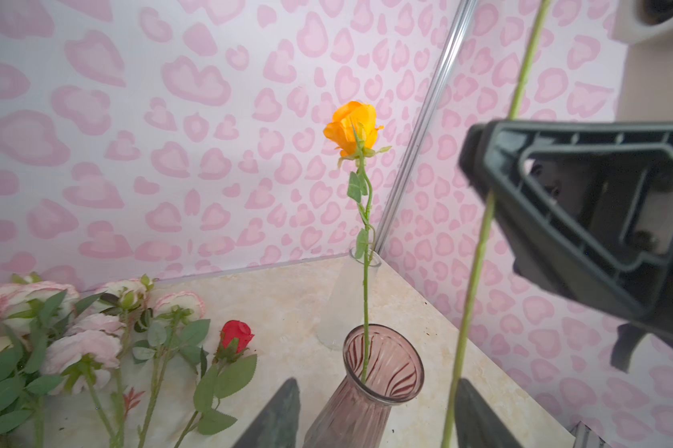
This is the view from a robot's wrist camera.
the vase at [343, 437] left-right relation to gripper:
left
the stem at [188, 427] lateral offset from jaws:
0.243 metres left
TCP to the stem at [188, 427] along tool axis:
0.155 metres
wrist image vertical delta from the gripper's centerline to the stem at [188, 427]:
0.279 metres down
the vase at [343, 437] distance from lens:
0.323 metres
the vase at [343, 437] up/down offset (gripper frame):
0.255 metres down
